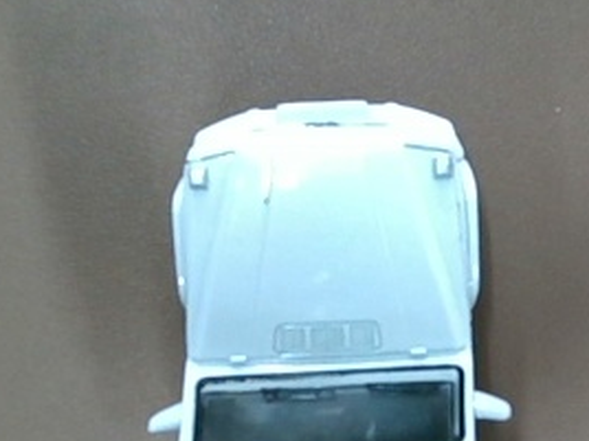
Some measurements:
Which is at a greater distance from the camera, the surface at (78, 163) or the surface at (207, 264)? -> Farther: the surface at (78, 163)
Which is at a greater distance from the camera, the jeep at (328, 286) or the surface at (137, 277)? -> Farther: the surface at (137, 277)
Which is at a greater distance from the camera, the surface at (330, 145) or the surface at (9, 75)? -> Farther: the surface at (9, 75)
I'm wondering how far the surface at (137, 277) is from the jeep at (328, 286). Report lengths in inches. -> Just about 2.1 inches.
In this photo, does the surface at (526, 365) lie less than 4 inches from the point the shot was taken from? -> no
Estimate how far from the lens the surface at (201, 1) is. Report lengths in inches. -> The camera is 6.4 inches from the surface at (201, 1).
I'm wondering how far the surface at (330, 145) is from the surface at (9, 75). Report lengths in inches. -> Straight line: 2.7 inches.
